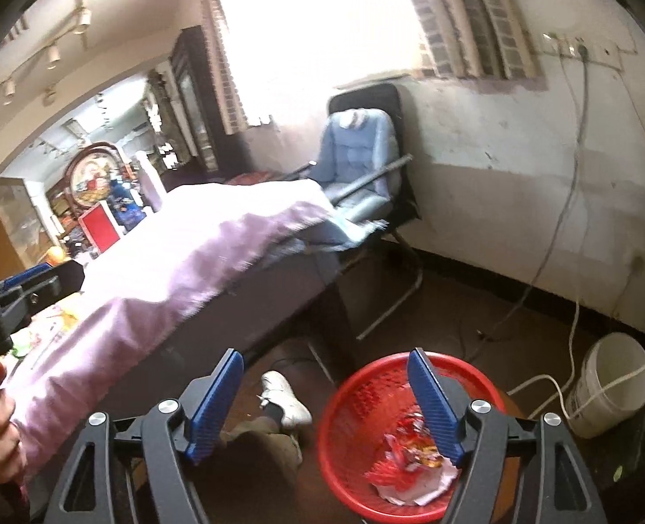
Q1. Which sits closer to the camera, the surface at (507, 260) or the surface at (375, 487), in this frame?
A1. The surface at (375, 487) is closer to the camera.

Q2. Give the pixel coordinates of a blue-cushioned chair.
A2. (360, 159)

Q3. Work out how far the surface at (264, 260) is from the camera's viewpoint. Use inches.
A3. Roughly 10.2 inches.

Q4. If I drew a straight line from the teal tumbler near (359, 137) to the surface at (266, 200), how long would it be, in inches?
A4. I'd need a view that shows the teal tumbler, and this one doesn't.

